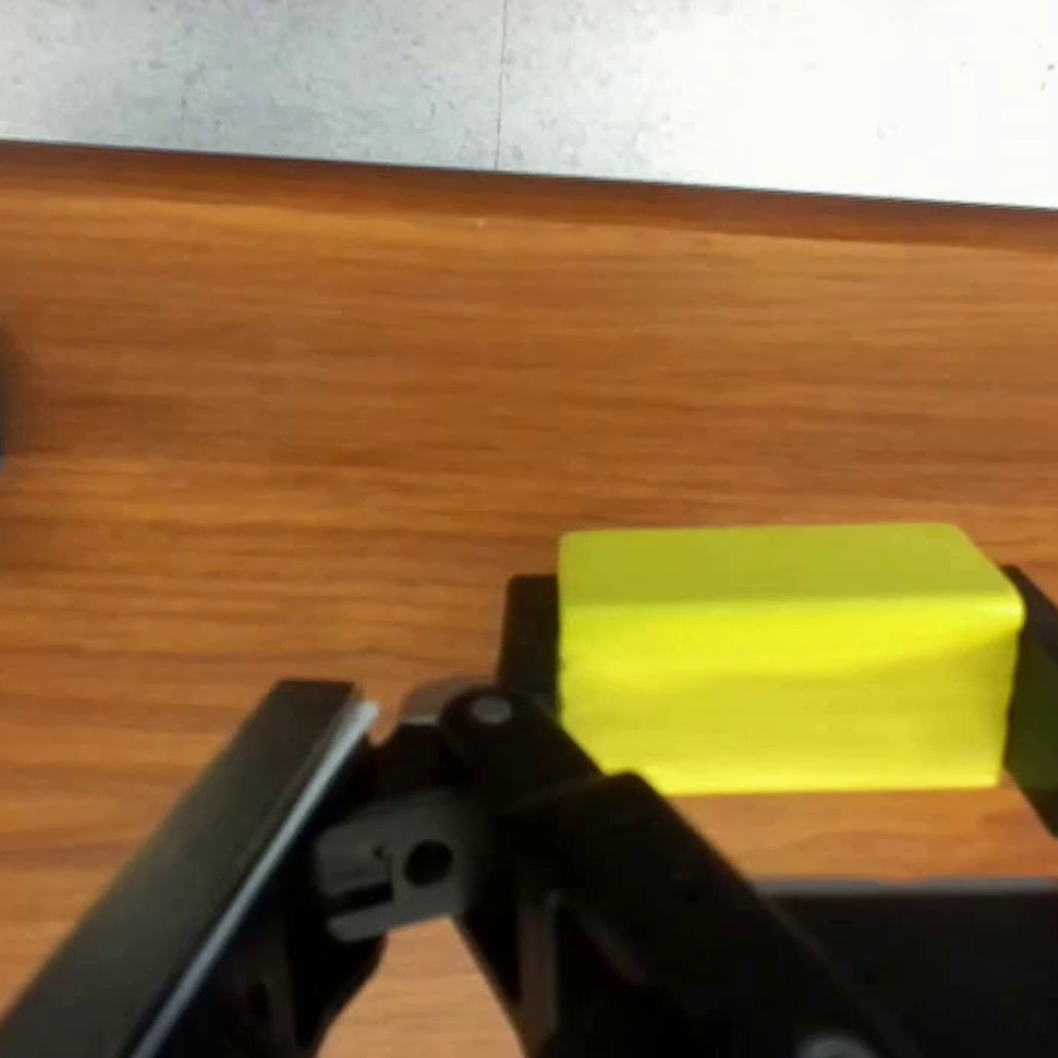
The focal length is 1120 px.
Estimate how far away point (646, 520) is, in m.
0.228
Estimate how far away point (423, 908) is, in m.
0.117
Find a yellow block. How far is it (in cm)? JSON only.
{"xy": [782, 710], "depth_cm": 15.1}
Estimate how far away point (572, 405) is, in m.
0.219
